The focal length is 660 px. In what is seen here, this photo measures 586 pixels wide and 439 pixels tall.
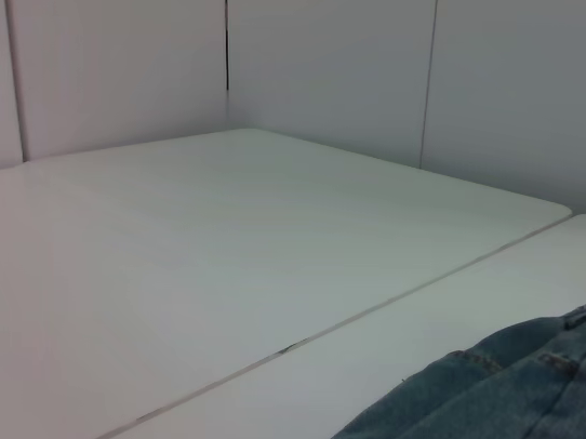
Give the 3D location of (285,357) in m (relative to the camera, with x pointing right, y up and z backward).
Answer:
(-0.005, -0.092, -0.435)

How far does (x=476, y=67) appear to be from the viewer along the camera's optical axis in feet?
2.75

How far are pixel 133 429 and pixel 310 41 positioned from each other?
2.493ft

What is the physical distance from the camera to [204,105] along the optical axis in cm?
109.4

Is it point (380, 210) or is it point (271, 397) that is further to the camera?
point (380, 210)

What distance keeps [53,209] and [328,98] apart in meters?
0.47

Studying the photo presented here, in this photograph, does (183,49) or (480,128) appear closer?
(480,128)

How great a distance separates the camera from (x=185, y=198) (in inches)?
29.74

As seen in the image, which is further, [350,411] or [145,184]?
[145,184]

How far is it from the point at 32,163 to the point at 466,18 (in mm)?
586

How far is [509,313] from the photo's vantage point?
1.660 feet

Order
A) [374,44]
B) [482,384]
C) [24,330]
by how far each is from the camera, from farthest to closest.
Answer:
[374,44]
[24,330]
[482,384]

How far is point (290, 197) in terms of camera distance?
2.515 feet

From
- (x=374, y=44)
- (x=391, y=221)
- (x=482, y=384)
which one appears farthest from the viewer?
(x=374, y=44)

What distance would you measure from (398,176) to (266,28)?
1.175 ft

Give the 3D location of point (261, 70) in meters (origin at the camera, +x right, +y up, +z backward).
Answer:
(-0.052, 0.243, -1.084)

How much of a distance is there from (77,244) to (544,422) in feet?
1.44

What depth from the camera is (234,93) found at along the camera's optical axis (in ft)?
3.72

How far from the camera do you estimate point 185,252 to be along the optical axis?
23.67 inches

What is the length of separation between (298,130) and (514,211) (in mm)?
426

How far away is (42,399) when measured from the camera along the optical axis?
386 mm

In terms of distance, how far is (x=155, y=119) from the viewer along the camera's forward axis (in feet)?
3.36

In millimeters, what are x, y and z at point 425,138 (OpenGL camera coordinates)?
(183, 112, -911)
